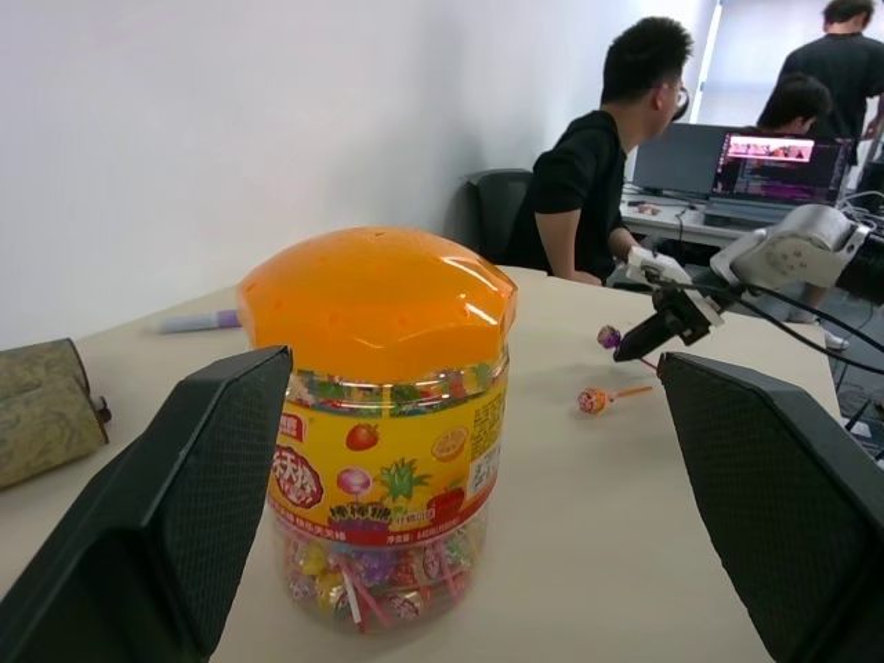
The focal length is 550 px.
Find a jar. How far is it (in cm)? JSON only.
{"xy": [380, 416], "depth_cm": 20.4}
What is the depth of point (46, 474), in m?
0.360
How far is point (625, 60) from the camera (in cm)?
109.3
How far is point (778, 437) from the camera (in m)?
0.069
